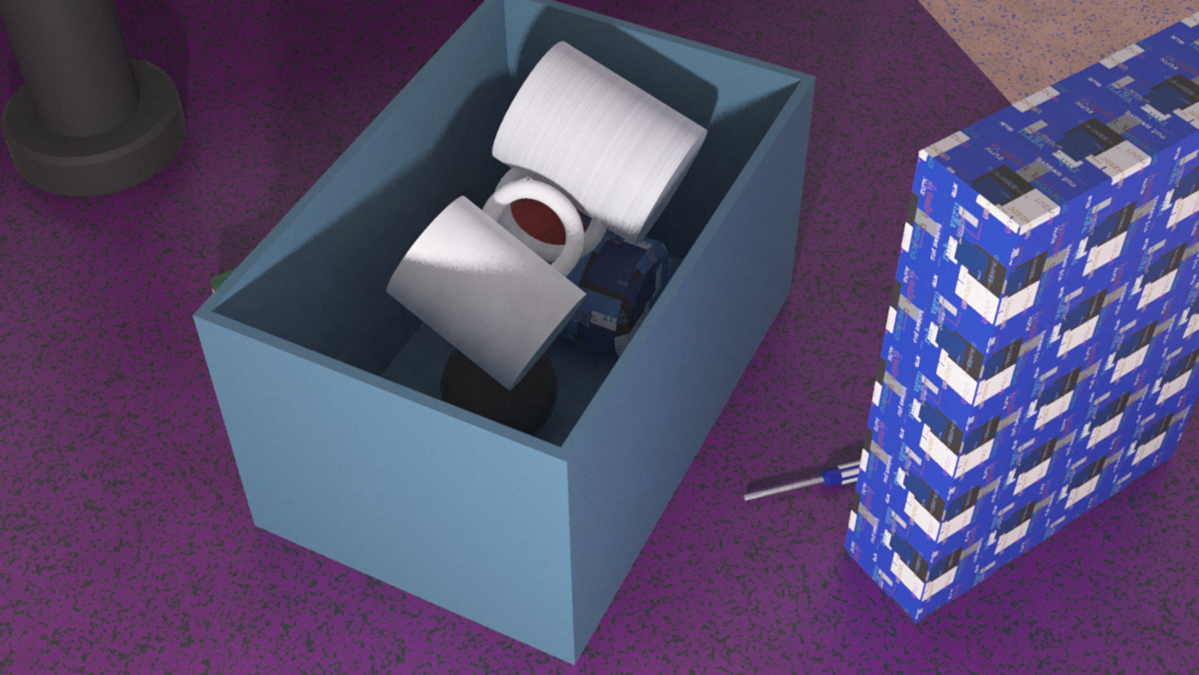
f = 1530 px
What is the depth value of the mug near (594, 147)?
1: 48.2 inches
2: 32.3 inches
2

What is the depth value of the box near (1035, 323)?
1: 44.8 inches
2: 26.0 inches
2

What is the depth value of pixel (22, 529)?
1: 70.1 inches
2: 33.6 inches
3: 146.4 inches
2

